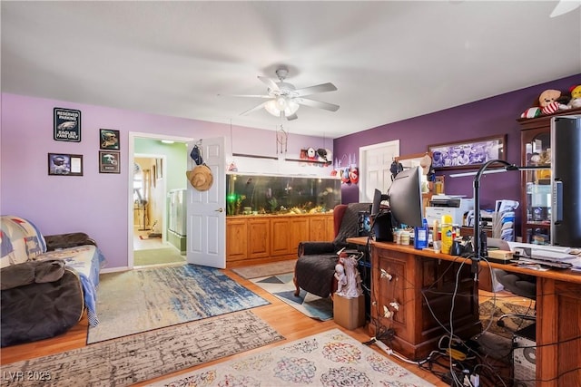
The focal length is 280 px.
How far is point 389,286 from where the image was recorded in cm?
217

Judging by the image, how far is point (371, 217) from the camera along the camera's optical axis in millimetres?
2281

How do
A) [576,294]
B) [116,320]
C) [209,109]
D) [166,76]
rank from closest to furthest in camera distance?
[576,294] → [116,320] → [166,76] → [209,109]

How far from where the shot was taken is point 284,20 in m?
2.06

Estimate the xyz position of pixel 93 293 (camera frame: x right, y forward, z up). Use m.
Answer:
(-1.77, 2.53, -0.90)

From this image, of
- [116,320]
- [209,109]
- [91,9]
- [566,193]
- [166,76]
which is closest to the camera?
[566,193]

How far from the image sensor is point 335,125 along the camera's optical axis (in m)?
5.20

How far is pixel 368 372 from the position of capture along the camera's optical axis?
6.02 ft

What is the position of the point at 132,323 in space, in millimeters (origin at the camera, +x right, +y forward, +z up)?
(-1409, 2521, -1161)

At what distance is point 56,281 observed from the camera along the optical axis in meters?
2.35

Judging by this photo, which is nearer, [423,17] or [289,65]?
[423,17]

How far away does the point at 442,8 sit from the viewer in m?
1.92

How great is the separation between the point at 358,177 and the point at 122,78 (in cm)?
428

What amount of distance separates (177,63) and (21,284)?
2.29m

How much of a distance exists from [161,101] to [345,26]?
9.15ft

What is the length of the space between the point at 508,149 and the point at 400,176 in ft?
8.08

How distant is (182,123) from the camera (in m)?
4.71

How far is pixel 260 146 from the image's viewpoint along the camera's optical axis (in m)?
5.43

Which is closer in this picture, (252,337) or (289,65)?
(252,337)

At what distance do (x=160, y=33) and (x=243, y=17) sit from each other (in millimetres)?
719

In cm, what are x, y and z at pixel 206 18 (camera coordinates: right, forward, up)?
(-61, 204, 127)

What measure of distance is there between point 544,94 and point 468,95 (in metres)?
0.76
